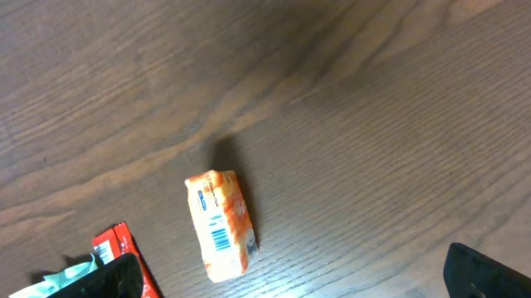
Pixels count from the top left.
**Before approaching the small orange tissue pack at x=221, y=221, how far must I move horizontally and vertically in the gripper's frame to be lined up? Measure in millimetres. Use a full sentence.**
In gripper coordinates, pointing the fingers straight at the small orange tissue pack at x=221, y=221 calls for a shift of 44 millimetres left and 48 millimetres down.

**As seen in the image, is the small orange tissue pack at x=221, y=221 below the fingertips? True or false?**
False.

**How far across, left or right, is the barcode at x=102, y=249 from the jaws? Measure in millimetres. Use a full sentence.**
The left/right displacement of the barcode at x=102, y=249 relative to the tool tip is 163 millimetres left.

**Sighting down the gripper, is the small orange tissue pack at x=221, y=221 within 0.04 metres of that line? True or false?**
false

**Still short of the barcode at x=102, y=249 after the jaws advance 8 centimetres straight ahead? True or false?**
true

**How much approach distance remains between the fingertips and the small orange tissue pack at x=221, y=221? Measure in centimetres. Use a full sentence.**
Along where the gripper points, the separation between its tips and the small orange tissue pack at x=221, y=221 is 9.7 centimetres.

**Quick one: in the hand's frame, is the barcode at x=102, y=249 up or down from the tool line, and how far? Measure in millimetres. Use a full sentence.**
In the gripper's own frame, the vertical correction needed to align with the barcode at x=102, y=249 is 106 millimetres down.

